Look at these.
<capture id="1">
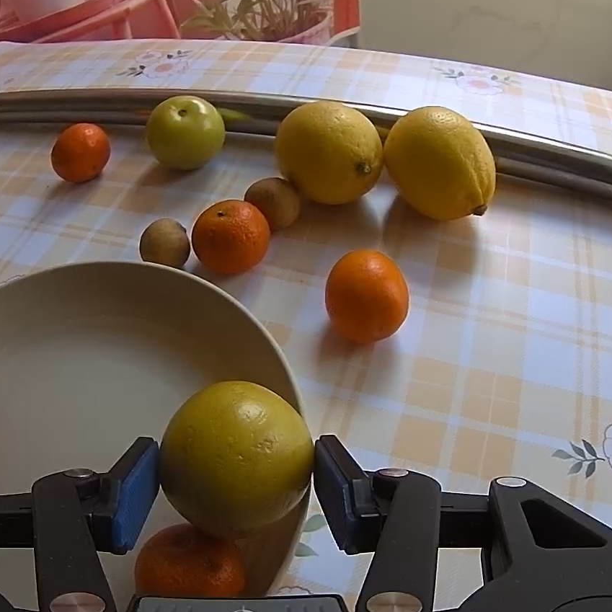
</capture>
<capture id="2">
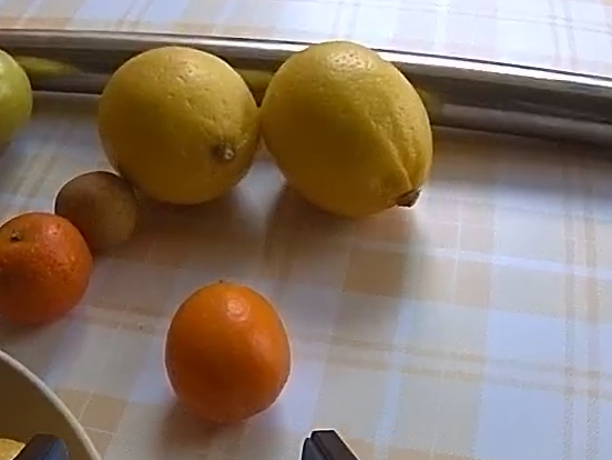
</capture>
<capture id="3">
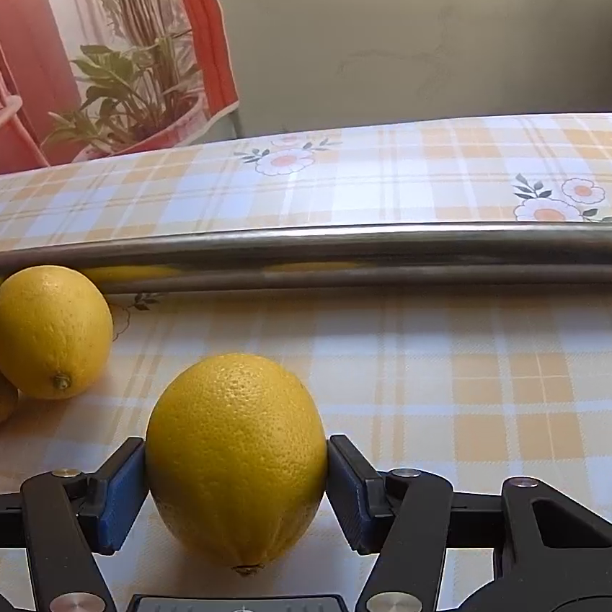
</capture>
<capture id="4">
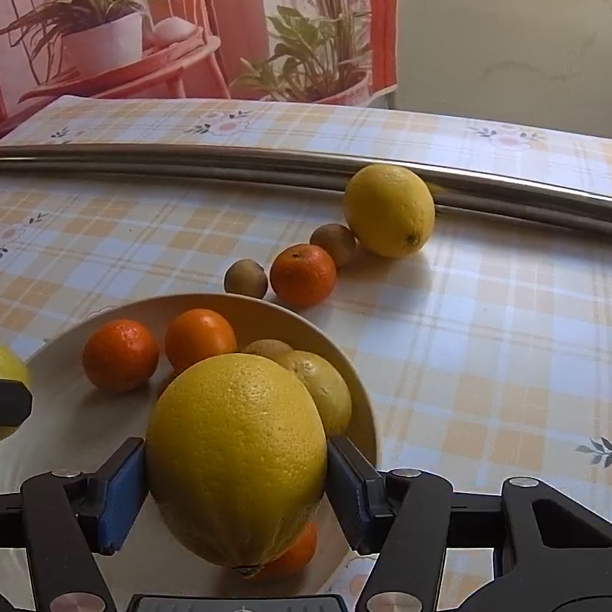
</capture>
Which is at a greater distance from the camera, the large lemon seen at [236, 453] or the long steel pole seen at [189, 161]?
It would be the long steel pole.

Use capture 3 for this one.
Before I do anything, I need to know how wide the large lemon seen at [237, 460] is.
4.2 centimeters, roughly.

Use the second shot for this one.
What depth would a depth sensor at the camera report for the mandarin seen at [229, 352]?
22.9 centimeters.

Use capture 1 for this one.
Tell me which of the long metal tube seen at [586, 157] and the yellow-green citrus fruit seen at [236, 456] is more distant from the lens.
Looks like the long metal tube.

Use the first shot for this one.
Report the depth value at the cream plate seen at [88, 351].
Maybe 24.5 centimeters.

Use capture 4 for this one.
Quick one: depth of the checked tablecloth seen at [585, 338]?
I'd estimate 25.7 centimeters.

